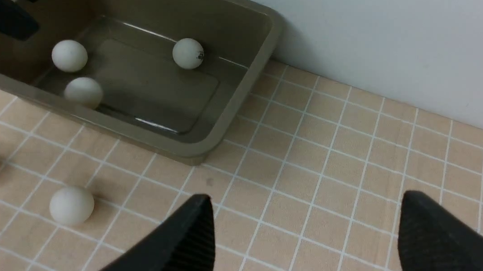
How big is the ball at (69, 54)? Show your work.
Real size ≈ 3.9 cm
Opposite edges: (69, 40), (69, 72)
Size in the image = 72 − 40 = 32 px
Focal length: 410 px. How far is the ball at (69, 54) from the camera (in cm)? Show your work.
Distance from the camera = focal length × real size / size in the image = 410 × 3.9 / 32 = 50.0 cm
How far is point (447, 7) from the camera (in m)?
0.442
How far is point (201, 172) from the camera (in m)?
0.476
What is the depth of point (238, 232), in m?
0.442
